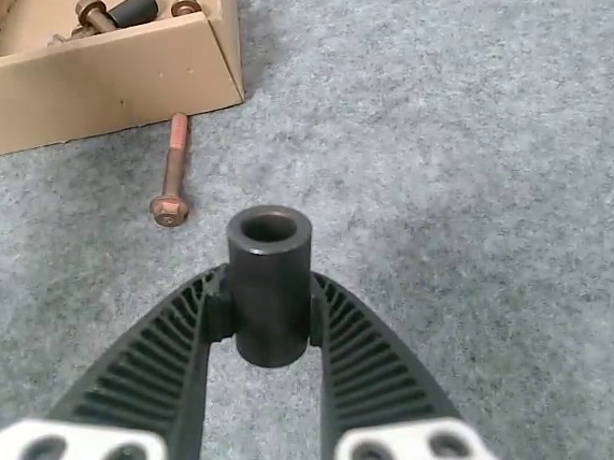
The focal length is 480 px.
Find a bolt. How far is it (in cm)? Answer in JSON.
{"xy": [90, 9], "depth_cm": 31.6}
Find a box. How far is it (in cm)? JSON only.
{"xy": [19, 94], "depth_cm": 27.0}
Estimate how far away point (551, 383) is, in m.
0.199
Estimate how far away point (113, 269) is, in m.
0.260
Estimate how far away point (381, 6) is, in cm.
31.9
